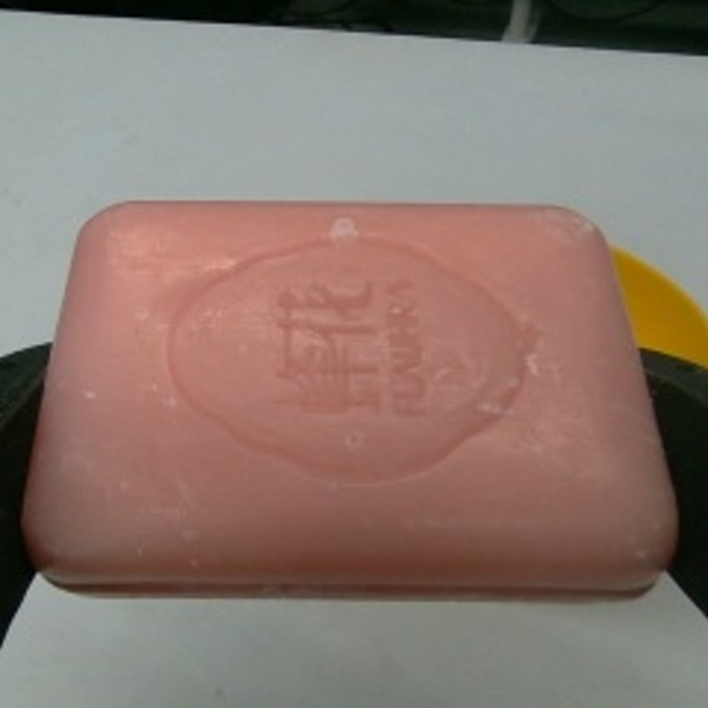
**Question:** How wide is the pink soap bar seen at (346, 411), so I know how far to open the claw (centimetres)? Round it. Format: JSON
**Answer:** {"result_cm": 5}

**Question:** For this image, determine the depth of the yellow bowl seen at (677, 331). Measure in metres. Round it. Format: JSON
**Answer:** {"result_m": 0.18}

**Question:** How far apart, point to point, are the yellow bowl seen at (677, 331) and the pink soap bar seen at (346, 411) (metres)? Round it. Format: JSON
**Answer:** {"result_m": 0.14}

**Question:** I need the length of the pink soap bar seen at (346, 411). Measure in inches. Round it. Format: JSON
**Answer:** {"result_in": 3}

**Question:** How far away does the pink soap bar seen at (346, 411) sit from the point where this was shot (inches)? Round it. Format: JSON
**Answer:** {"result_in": 3}

